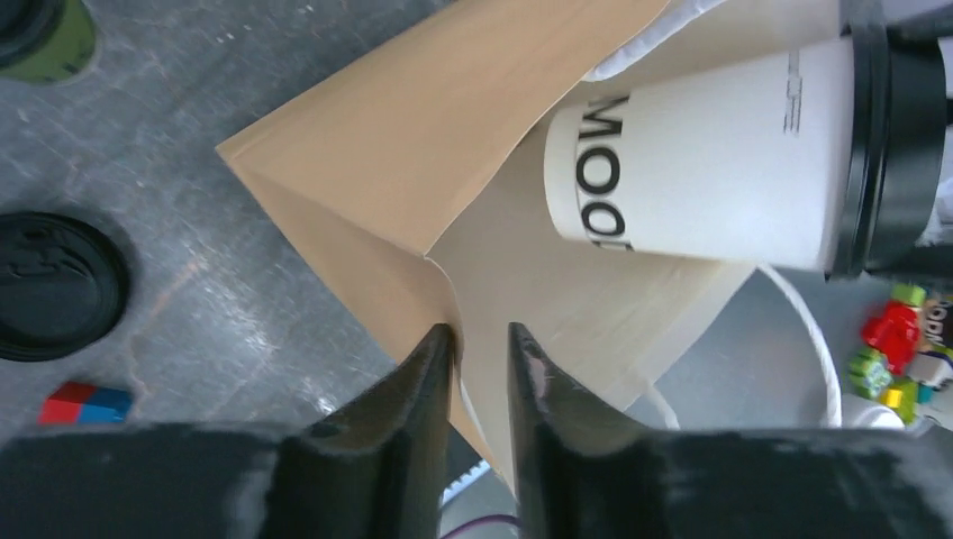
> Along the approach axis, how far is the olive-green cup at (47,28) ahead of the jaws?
~6.0 inches
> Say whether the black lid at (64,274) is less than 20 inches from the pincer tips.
yes
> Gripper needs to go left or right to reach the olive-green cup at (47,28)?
left
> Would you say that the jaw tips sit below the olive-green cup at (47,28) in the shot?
yes
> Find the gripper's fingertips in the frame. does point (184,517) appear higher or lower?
lower
